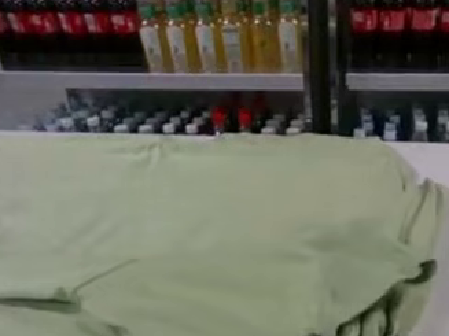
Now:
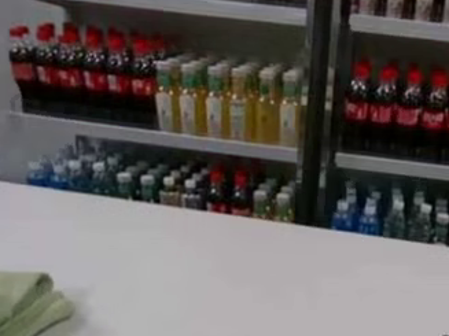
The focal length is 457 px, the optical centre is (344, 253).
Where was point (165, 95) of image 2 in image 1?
[150, 29]
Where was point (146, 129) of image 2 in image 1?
[135, 72]
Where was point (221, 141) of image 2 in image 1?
[218, 76]
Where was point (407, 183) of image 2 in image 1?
[428, 102]
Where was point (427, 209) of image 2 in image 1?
out of view
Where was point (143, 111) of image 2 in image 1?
[129, 52]
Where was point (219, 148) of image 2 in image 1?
[216, 84]
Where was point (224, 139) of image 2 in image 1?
[221, 72]
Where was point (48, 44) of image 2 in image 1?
out of view
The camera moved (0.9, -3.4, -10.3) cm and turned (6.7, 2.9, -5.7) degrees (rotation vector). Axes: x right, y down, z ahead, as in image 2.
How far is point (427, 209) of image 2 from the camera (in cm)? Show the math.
In image 1: out of view, so can't triangulate
Depth ≈ 134.7 cm
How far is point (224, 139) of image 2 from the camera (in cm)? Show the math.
In image 1: (221, 72)
Lens distortion: small
With the camera's turn undone = (221, 72) rotated by (-6.7, -2.9, 5.7) degrees = (217, 117)
Parallax in y = 117 − 139 = -22 px
Pixels from centre = 117 − 253 = -136 px
Depth = (focal length × move down − pixels from centre × move ahead) / parallax = (457 × (-3.4) − (-136) × (-10.3)) / (-22) = (-1553.8 − 1400.8) / (-22) = -2954.6 / (-22) = 134.3 cm
